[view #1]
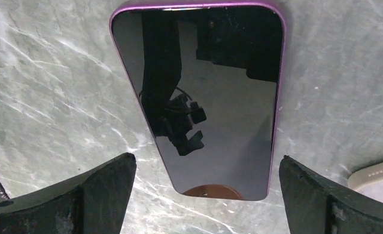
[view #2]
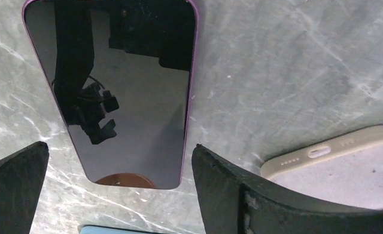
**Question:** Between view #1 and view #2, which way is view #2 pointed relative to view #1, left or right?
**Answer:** right

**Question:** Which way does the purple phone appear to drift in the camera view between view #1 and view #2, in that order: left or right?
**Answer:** left

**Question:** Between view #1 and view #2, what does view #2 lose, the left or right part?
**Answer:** left

